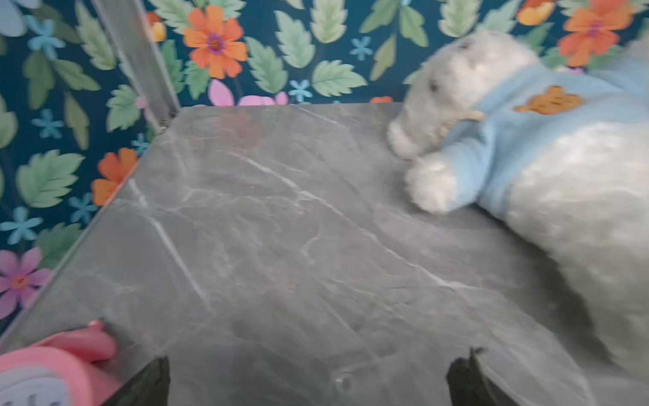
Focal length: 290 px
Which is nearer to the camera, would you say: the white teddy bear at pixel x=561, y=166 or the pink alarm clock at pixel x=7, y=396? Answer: The pink alarm clock
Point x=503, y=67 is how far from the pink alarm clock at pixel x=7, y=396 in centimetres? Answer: 38.1 centimeters
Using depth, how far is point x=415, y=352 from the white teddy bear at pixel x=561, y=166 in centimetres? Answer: 15.0 centimeters
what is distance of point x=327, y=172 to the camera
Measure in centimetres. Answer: 31.9 centimeters
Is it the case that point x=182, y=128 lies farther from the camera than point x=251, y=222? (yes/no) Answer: Yes
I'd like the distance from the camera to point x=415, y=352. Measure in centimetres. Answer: 18.8 centimeters
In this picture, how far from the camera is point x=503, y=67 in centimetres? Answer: 24.0 centimeters
